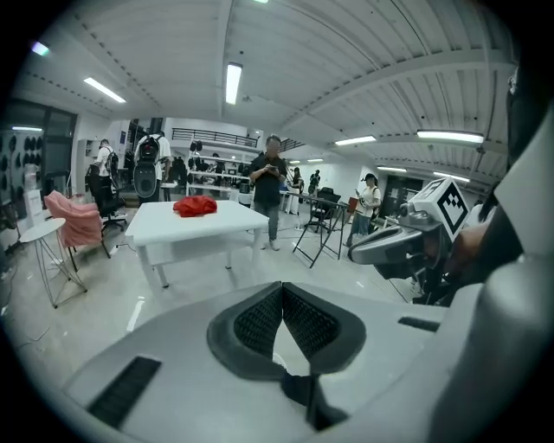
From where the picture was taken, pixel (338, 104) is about 201.2cm away.
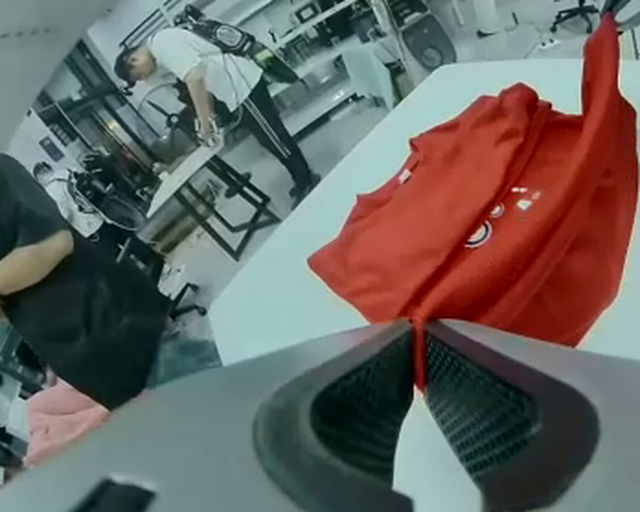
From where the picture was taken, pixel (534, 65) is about 34.8cm away.
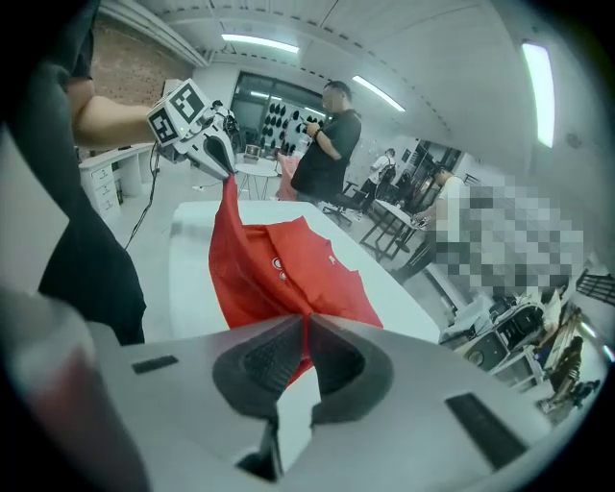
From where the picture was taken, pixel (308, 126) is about 84.7cm away.
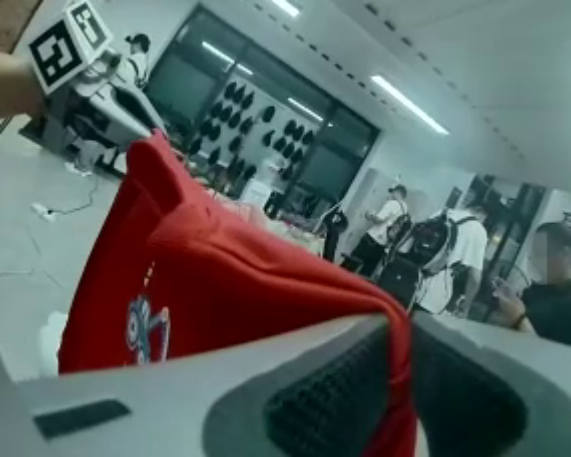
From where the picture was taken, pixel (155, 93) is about 416.3cm away.
